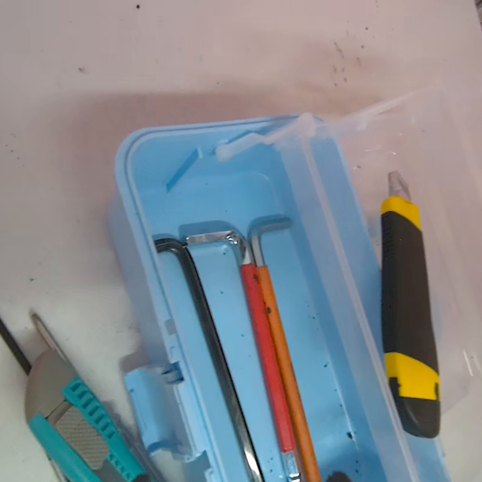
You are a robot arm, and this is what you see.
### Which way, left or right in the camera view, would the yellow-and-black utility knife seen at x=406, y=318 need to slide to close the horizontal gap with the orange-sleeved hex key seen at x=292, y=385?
Left

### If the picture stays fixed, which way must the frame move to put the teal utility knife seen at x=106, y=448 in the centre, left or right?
Left

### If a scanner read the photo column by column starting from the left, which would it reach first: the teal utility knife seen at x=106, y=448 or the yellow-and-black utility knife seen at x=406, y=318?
The teal utility knife

